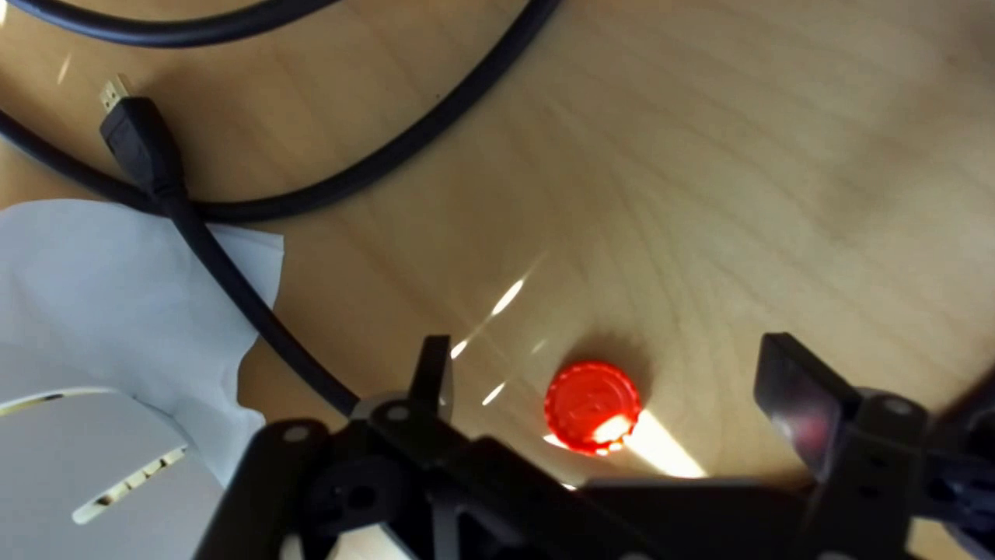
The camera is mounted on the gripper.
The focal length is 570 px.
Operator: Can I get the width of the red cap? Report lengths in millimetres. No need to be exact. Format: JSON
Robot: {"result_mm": 31}
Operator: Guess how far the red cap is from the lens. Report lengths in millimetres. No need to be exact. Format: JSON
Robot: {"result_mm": 187}
